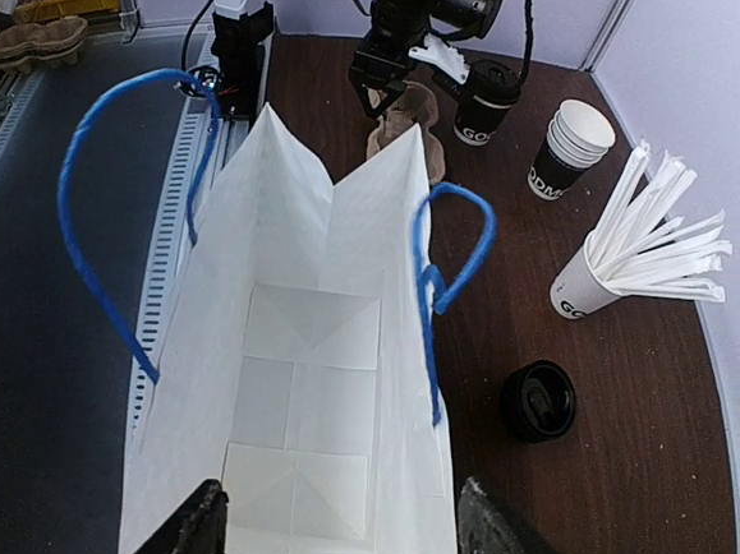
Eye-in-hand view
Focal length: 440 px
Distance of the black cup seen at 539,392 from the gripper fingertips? About 42.5 centimeters.
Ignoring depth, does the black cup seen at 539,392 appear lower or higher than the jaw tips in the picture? Higher.
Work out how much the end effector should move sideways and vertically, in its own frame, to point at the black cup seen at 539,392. Right by 22.6 centimeters / down by 21.6 centimeters.
